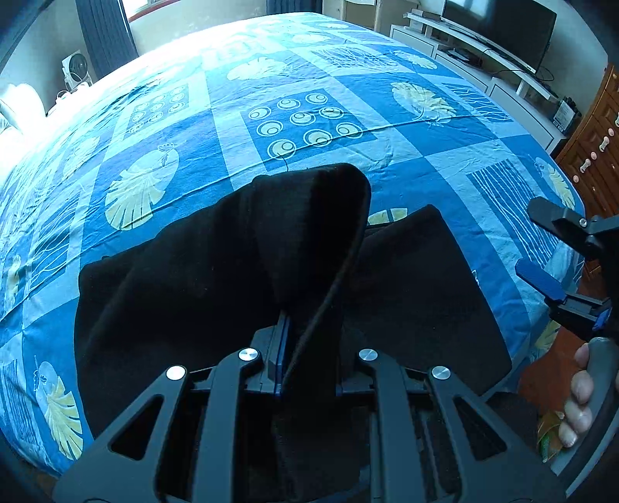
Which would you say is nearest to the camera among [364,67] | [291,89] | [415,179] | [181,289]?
[181,289]

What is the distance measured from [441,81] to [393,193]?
448mm

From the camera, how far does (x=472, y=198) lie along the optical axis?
0.756 feet

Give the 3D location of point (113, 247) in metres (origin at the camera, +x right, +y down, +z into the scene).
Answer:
(-0.222, -0.002, 0.202)

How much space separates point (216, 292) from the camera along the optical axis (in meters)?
0.130

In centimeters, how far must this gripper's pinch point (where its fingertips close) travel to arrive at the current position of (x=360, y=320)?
3.7

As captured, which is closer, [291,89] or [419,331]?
[419,331]

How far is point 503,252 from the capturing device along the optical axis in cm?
20.0

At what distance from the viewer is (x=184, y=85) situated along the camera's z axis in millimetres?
384

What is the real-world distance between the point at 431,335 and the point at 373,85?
0.413 metres

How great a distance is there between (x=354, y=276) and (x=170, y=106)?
0.457m

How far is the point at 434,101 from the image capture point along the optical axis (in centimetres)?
33.2

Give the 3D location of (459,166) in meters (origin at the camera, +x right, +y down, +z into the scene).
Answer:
(0.196, -0.108, 0.253)

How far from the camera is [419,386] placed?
62 mm

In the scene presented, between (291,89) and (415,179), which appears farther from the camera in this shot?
(291,89)

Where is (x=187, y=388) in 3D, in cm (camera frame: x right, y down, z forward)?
(-3.9, 4.4, 5.9)

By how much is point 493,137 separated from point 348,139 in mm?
298

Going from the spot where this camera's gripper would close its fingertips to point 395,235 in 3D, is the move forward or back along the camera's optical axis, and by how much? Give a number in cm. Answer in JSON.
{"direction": "forward", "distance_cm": 3.4}

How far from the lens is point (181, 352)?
134mm

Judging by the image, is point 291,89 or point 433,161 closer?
point 433,161

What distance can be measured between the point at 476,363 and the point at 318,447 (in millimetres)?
125

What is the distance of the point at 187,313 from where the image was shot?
131mm

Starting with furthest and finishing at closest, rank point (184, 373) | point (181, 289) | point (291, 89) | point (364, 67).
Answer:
point (364, 67), point (291, 89), point (181, 289), point (184, 373)

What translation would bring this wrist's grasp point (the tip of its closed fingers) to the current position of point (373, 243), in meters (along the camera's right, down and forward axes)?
(0.044, -0.039, 0.032)

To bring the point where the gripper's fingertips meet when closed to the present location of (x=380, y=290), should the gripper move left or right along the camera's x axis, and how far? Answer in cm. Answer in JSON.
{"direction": "right", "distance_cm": 4.8}

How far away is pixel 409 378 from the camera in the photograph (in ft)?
0.215

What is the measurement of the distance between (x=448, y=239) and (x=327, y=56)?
52.0 centimetres
